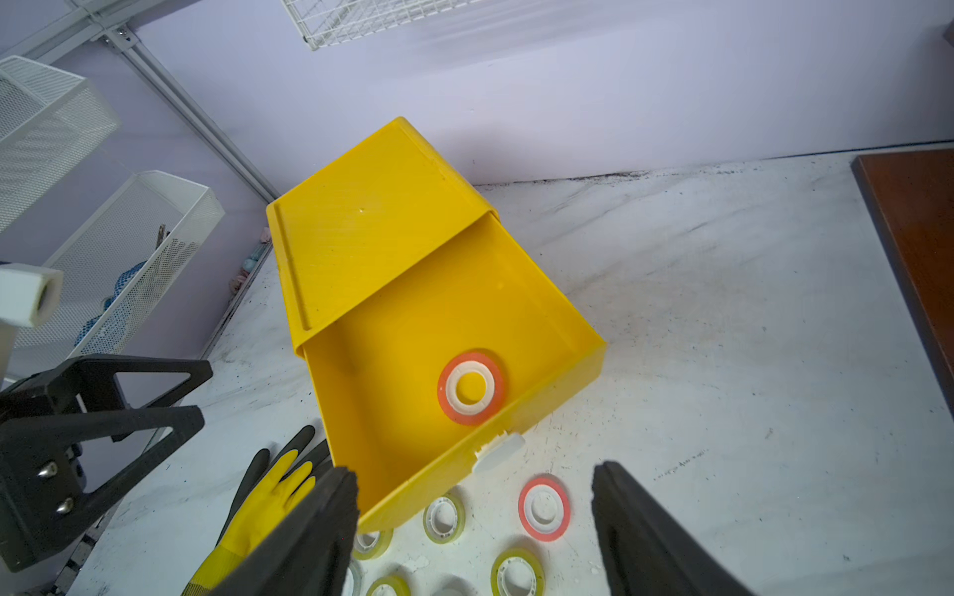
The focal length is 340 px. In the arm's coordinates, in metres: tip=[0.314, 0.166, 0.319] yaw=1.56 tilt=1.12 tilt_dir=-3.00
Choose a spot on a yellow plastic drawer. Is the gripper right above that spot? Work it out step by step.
Yellow plastic drawer: pixel (448, 290)
Spot straight below the gripper: (566, 535)
Error right in the image ≈ -0.070 m
Error up in the image ≈ 0.176 m
Image right, in the arm's axes = (cos(yaw), sin(yaw)) = (cos(1.56), sin(1.56)) = (0.011, 1.000)
Image up, in the arm's axes = (-sin(yaw), cos(yaw)) = (-1.000, 0.011)
Move = error right × image right + error up × image up = -0.070 × (0.011, 1.000) + 0.176 × (-1.000, 0.011) = (-0.177, -0.068) m
New position = tip + move = (0.314, 0.166) + (-0.177, -0.068) = (0.137, 0.098) m
Length of the move = √((-0.177)² + (-0.068)²) = 0.190 m
Lined up (within 0.02 m)? 0.190 ≥ 0.02, so no
